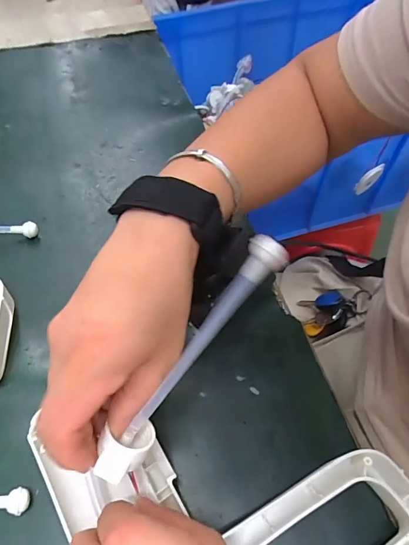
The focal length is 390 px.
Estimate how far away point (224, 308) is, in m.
0.188
